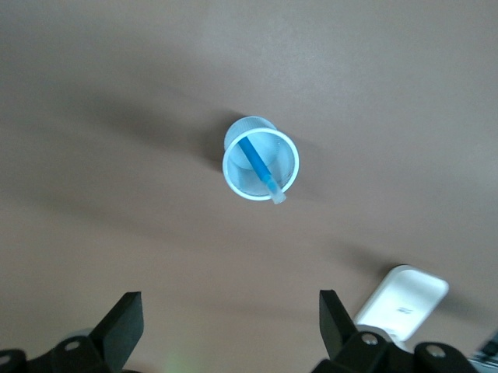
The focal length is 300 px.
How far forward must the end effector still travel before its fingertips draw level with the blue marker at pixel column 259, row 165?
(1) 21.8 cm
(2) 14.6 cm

(1) 21.8 cm

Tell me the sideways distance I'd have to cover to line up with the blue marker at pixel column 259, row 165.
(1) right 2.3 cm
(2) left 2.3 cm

(1) right 2.3 cm

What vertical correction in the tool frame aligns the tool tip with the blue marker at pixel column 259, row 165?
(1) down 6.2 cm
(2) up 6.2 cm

(2) up 6.2 cm

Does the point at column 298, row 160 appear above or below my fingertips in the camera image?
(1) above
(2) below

(1) above

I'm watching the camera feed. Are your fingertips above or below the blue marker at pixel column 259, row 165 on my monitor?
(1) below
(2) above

(1) below

